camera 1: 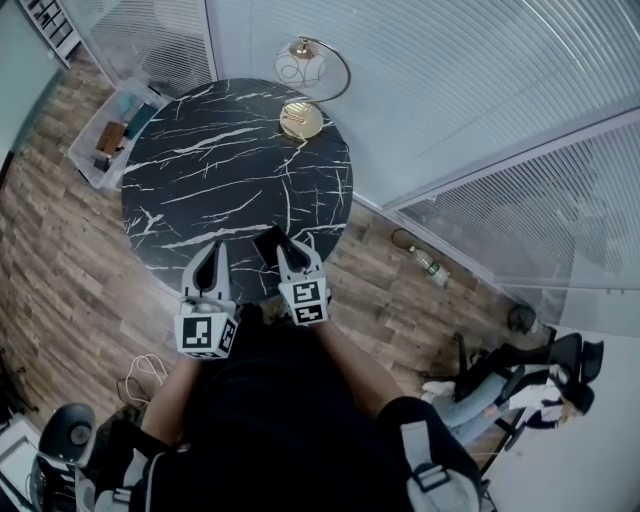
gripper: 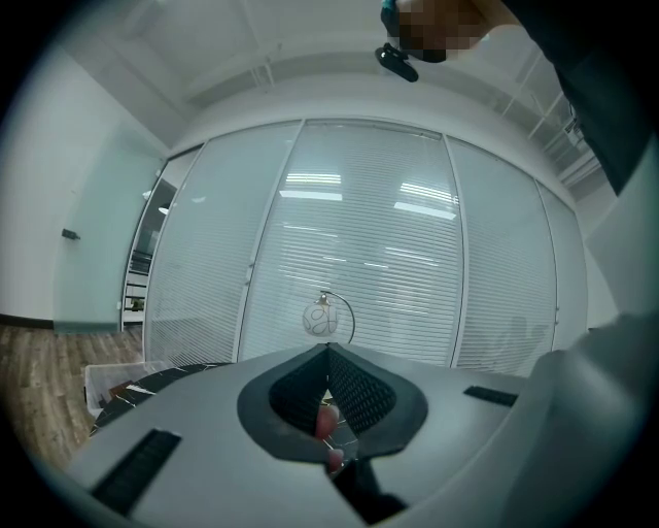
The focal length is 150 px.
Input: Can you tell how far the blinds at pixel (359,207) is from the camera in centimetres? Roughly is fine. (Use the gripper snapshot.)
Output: 79 cm
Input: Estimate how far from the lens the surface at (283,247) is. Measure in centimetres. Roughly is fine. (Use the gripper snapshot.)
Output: 80 cm
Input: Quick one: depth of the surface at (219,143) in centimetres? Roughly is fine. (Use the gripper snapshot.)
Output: 112 cm
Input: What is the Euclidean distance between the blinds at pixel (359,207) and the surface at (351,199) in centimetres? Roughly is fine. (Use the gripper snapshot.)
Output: 6 cm
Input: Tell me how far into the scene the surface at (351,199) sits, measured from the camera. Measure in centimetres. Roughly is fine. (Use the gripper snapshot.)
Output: 81 cm
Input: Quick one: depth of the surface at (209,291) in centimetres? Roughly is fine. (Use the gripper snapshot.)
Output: 80 cm
